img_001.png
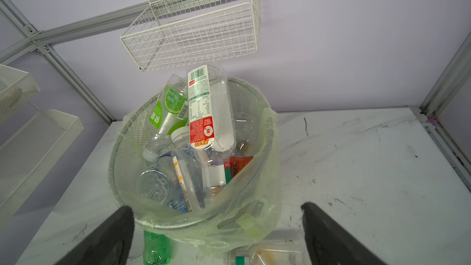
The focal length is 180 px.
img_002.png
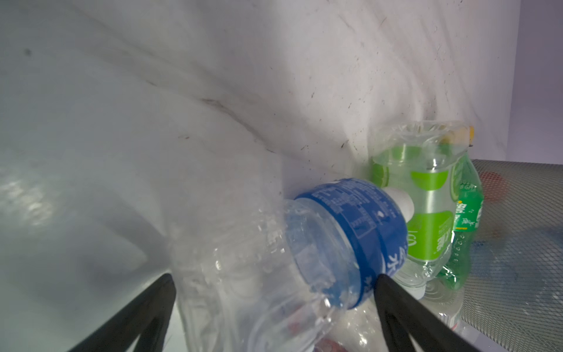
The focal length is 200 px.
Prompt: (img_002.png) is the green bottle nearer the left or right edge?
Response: Right.

